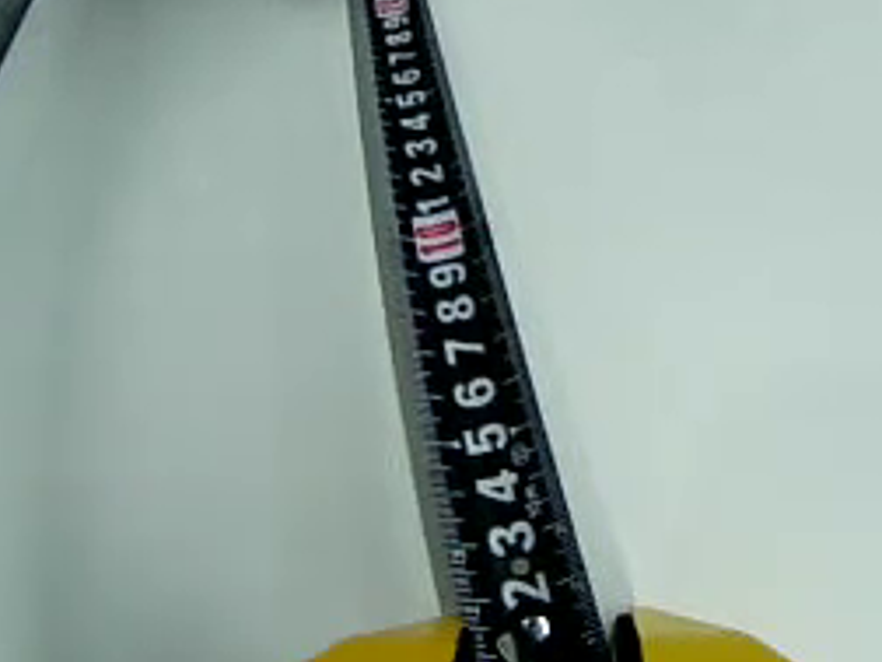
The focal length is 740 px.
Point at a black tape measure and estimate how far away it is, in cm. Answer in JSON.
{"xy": [509, 558], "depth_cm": 11.9}
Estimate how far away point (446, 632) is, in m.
0.097
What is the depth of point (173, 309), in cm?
17.5
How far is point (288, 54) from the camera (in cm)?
23.2
